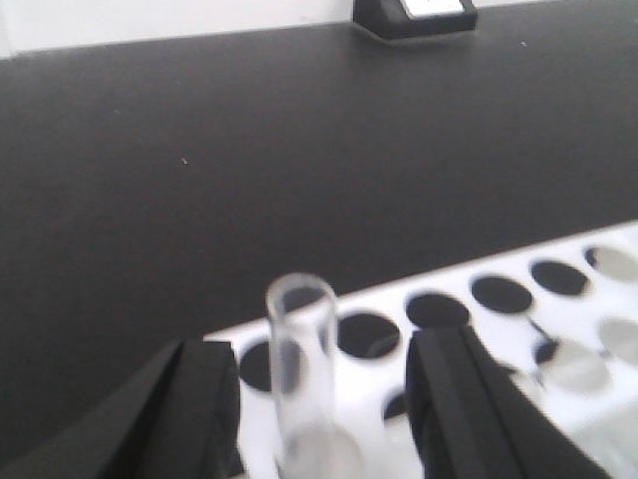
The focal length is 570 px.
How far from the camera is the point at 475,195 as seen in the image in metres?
0.444

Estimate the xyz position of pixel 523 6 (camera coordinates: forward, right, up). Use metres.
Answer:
(0.888, 0.320, 0.365)

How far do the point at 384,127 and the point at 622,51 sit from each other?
42.0 cm

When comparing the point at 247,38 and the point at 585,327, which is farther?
the point at 247,38

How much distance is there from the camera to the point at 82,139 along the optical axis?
18.65 inches

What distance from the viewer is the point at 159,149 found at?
46.9 cm

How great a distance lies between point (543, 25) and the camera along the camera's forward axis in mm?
809

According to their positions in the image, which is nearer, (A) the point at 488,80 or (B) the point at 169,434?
(B) the point at 169,434

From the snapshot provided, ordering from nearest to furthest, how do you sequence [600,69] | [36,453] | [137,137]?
1. [36,453]
2. [137,137]
3. [600,69]

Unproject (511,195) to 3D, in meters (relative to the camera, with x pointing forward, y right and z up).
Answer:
(0.447, 0.152, 0.035)

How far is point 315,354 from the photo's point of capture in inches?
5.18

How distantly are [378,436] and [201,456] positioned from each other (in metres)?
0.090

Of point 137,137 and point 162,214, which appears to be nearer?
point 162,214

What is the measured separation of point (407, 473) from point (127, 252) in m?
0.261

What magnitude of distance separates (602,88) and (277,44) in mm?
375

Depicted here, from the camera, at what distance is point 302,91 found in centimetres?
58.1

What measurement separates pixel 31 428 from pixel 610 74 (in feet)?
2.262

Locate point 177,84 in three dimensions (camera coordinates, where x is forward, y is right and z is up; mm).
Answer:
(571, -142, 156)

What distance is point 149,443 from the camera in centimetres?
8.6

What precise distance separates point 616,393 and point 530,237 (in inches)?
9.20

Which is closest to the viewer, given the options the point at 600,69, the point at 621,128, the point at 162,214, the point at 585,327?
the point at 585,327

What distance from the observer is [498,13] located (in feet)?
2.788

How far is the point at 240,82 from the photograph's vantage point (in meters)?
0.587
